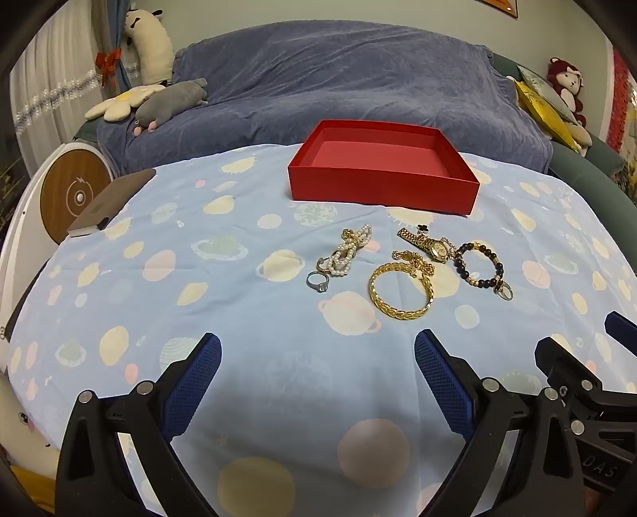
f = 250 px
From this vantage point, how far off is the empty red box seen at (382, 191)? 287 mm
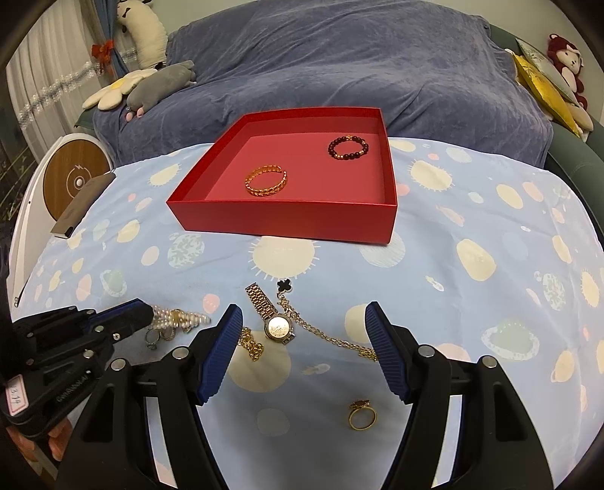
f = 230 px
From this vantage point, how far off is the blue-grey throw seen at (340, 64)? 752 mm
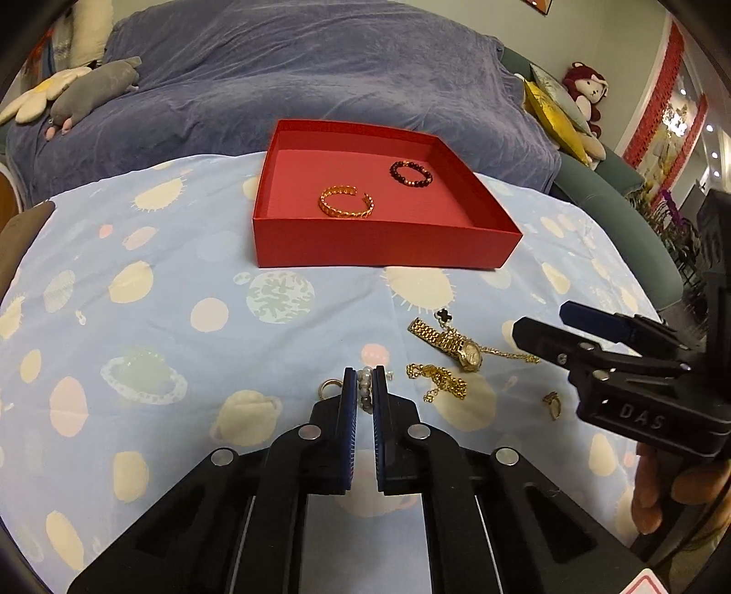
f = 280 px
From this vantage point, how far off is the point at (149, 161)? 549 mm
